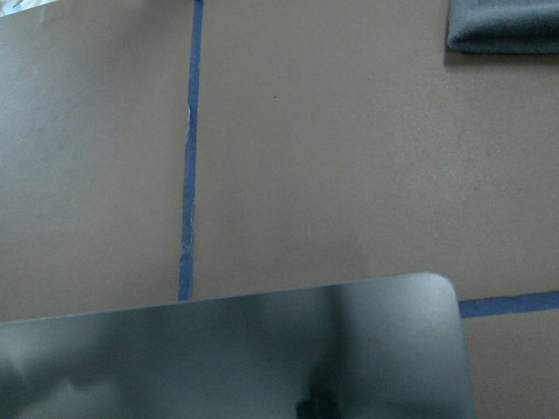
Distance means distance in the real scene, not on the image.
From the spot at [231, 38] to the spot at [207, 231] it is 19.6 centimeters.
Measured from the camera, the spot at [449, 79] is 30.7 centimeters away.
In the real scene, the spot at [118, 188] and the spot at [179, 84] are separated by 11.3 centimeters, point to point.
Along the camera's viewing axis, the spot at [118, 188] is 34.0 centimeters out.
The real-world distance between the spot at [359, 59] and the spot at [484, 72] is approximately 9.6 centimeters.
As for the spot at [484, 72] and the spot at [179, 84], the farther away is the spot at [179, 84].
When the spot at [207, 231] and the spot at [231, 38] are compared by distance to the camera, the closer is the spot at [207, 231].
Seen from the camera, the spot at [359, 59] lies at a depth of 33.6 centimeters.
